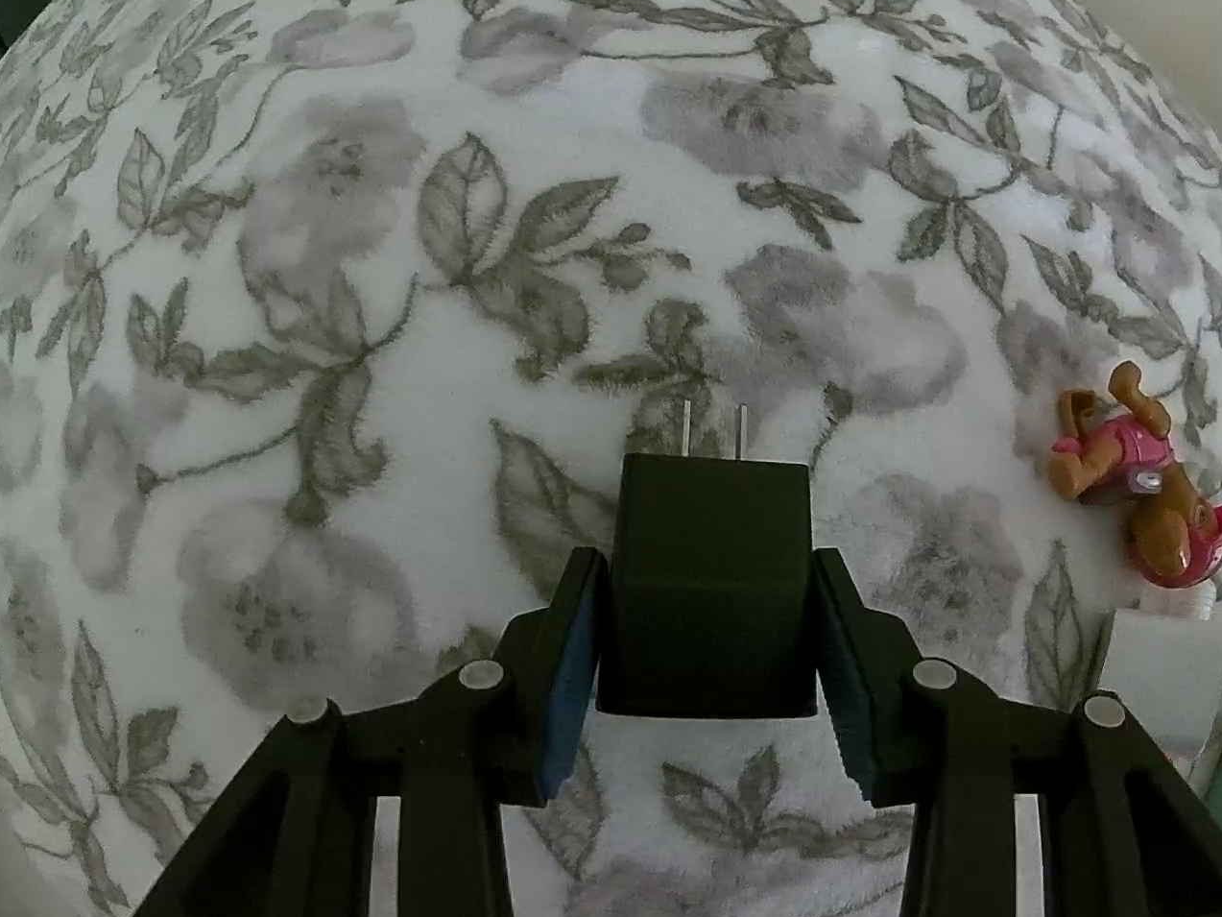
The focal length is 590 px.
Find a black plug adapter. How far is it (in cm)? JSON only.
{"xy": [705, 610], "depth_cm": 9.8}
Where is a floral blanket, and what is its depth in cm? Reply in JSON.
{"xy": [481, 129], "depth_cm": 14.7}
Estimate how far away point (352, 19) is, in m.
0.155
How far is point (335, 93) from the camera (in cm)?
14.3
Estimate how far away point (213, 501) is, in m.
0.111
